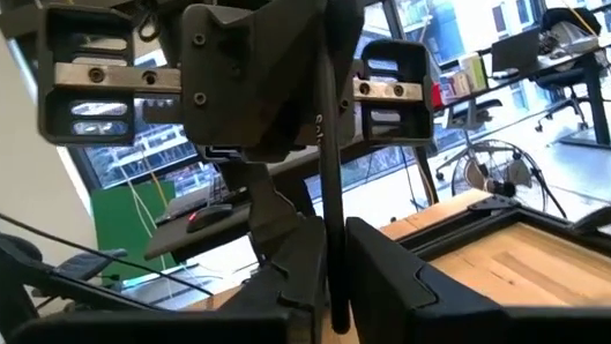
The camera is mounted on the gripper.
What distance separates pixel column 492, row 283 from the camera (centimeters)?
Approx. 47.9 centimeters.
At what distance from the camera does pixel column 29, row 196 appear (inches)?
Approx. 108.3 inches.
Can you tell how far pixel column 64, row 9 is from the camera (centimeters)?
Approx. 14.4 centimeters.
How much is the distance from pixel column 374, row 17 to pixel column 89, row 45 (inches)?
Approx. 144.3 inches.
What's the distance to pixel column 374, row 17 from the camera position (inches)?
Approx. 136.5 inches.
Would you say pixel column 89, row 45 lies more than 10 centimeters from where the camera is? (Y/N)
Y.
